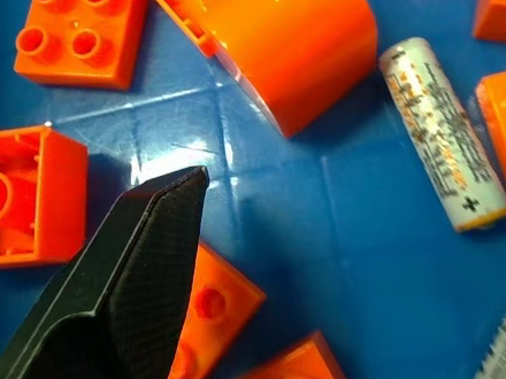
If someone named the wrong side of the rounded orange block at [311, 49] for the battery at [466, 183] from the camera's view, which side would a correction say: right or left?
right
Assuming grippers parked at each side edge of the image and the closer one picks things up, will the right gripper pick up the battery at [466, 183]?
yes
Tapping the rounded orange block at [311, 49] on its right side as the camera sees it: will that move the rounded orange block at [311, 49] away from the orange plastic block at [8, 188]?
no
